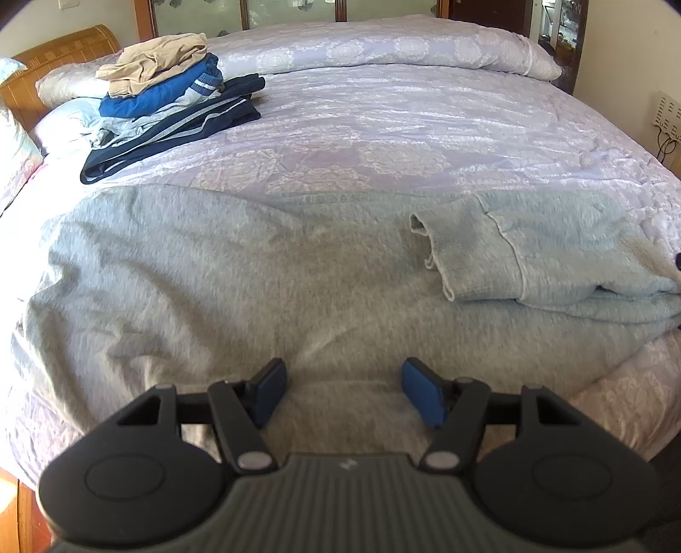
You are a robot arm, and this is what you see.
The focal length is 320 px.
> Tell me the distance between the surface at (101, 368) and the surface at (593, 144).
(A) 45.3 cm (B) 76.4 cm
B
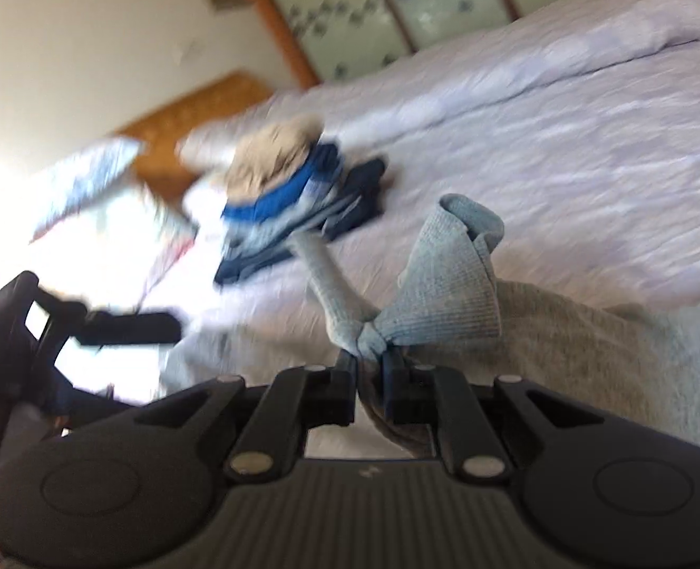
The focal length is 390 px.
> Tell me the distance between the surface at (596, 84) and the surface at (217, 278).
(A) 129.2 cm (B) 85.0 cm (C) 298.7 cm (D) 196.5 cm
B
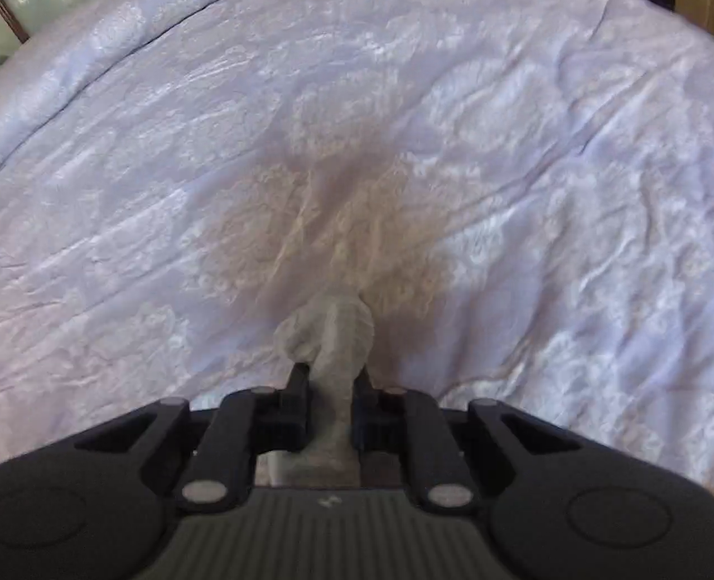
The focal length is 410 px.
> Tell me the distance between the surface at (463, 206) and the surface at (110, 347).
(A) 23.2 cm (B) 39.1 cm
A
